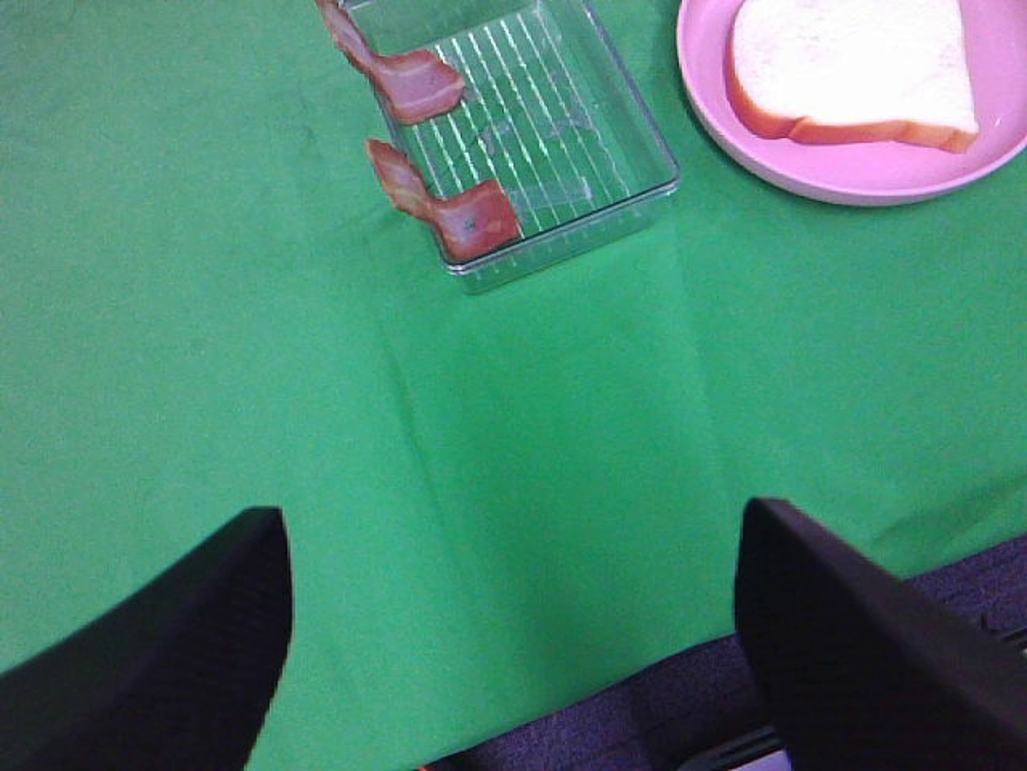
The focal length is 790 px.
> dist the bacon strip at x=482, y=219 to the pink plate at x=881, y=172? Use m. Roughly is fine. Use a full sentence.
The direct distance between the bacon strip at x=482, y=219 and the pink plate at x=881, y=172 works out to 0.23 metres.
